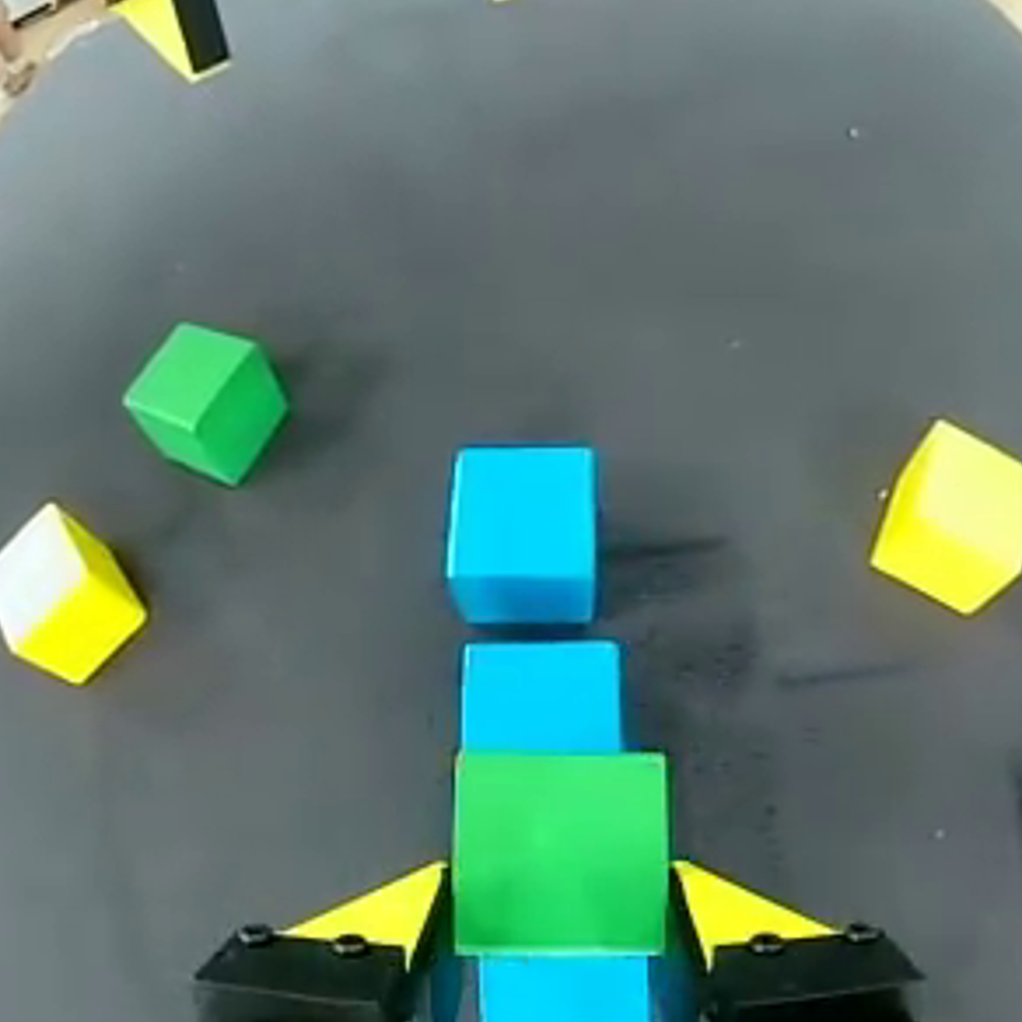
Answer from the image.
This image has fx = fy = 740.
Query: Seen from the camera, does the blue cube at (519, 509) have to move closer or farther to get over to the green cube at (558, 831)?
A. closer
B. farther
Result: A
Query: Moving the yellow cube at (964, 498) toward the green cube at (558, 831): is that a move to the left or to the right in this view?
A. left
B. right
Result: A
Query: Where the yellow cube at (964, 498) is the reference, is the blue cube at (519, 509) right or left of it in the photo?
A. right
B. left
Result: B
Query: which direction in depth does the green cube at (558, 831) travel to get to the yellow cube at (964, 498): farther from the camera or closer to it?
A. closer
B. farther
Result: B
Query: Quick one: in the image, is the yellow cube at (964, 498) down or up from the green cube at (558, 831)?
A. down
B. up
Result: B
